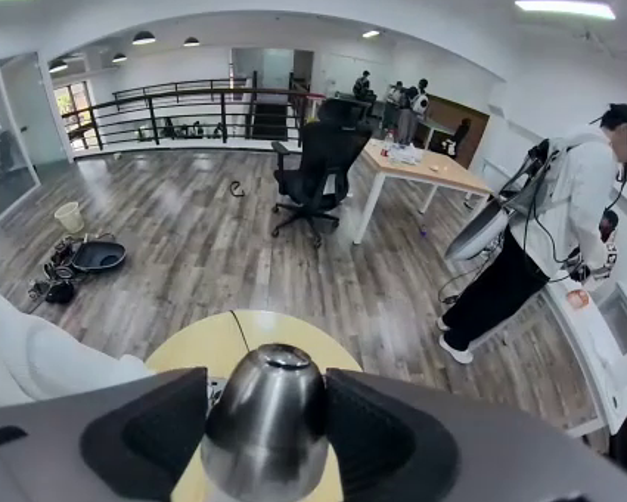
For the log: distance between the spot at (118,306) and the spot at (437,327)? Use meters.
About 2.33 m.

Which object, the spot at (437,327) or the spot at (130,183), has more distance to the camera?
The spot at (130,183).

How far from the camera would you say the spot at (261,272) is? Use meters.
About 1.63 m.

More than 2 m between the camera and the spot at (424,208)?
Yes.

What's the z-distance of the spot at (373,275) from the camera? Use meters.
About 1.83 m.

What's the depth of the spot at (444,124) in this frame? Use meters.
About 5.18 m.

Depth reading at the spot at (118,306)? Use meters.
About 1.15 m.

